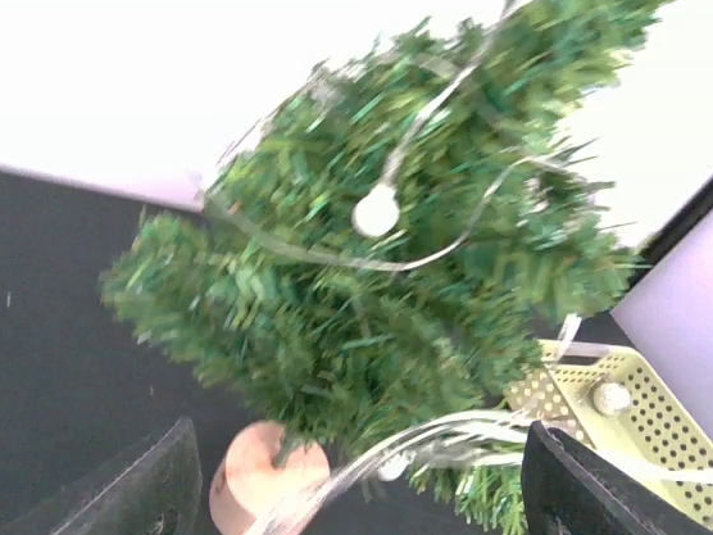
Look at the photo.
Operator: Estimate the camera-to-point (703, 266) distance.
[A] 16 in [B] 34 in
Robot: B
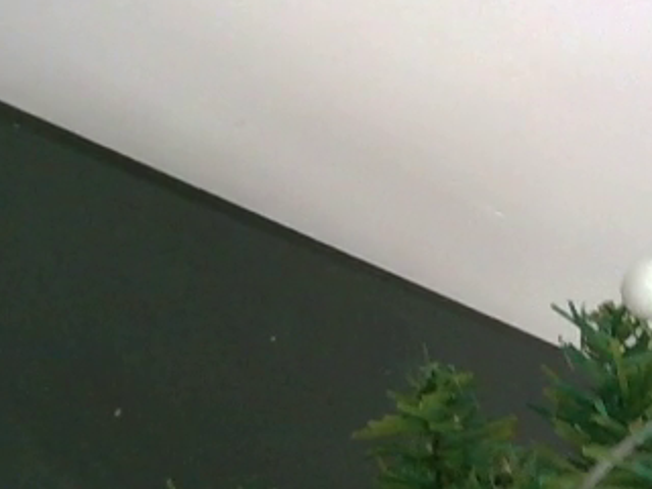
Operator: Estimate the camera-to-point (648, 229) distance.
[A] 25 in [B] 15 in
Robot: A
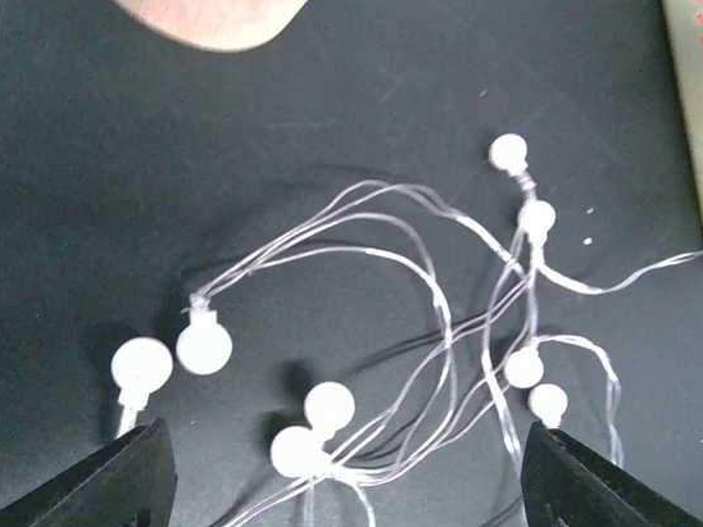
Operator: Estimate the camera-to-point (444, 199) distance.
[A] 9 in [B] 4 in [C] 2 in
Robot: A
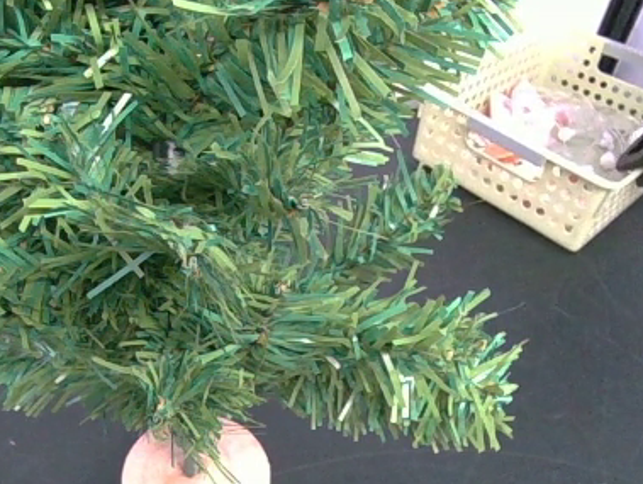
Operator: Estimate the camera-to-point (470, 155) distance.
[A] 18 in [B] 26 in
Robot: B
